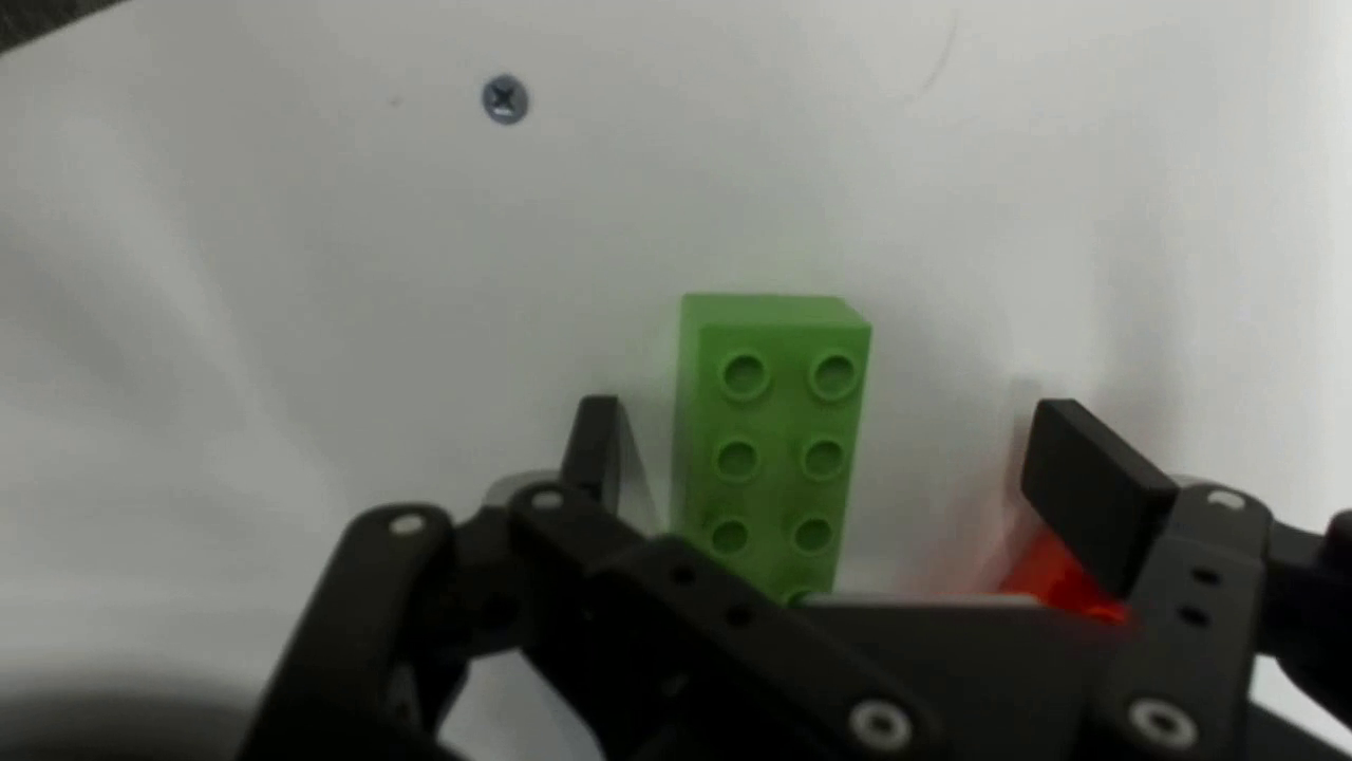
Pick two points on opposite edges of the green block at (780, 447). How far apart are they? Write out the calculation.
Physical size ≈ 3.6 cm
Edge pixels: (671, 442), (854, 452)
Apparent size = √((854 − 671)² + (452 − 442)²) = 183 px
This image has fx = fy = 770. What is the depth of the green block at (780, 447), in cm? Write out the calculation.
Distance from the camera = focal length × physical size / apparent size = 770 × 3.6 / 183 = 15.1 cm
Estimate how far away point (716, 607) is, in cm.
8.5
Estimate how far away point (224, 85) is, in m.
0.13
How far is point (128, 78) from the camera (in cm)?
12.5
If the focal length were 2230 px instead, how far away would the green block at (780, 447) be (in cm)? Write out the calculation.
Distance from the camera = focal length × physical size / apparent size = 2230 × 3.6 / 183 = 43.9 cm
